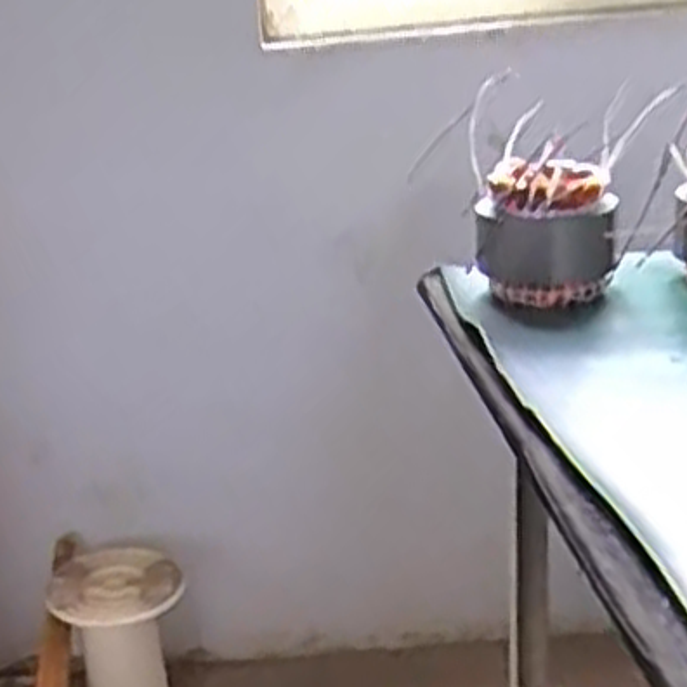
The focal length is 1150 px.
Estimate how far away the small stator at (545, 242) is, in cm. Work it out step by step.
Endpoints: (475, 249), (615, 249)
True size ≈ 15.9 cm
Size in the image = 615 - 475 = 140 px
Distance = focal length · true size / size in the image = 1150 · 15.9 / 140 = 130.6 cm
